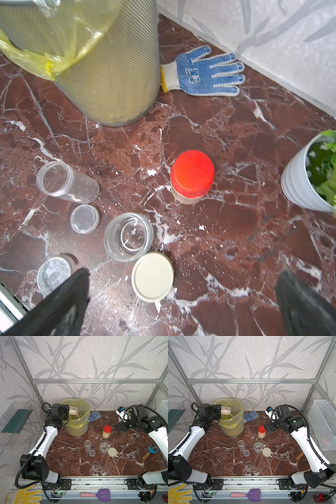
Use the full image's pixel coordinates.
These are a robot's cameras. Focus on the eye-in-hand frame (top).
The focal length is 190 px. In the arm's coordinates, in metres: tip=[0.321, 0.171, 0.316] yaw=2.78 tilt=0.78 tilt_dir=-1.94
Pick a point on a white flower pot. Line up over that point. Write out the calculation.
White flower pot: pixel (297, 180)
Going straight down, the gripper lands at: (181, 245)
Gap right in the picture ≈ 0.207 m
Gap up in the picture ≈ 0.107 m
Picture right, in the arm's axes = (cos(yaw), sin(yaw)) = (cos(2.78), sin(2.78)) = (-0.935, 0.354)
Picture up, in the arm's axes = (-sin(yaw), cos(yaw)) = (-0.354, -0.935)
Move = gap right × picture right + gap up × picture up = 0.207 × (-0.935, 0.354) + 0.107 × (-0.354, -0.935) = (-0.231, -0.027) m
Goal = tip + move = (0.321, 0.171) + (-0.231, -0.027) = (0.090, 0.144) m
Distance to move = √((-0.231)² + (-0.027)²) = 0.233 m
Lined up before the move (within 0.02 m)? 0.233 ≥ 0.02, so no
